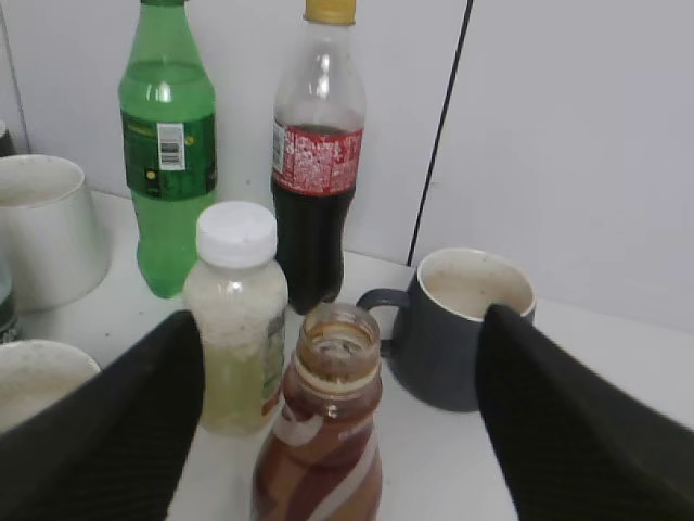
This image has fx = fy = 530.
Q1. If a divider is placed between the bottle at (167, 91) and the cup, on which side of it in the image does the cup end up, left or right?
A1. right

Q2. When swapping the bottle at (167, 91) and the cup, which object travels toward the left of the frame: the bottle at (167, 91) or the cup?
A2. the cup

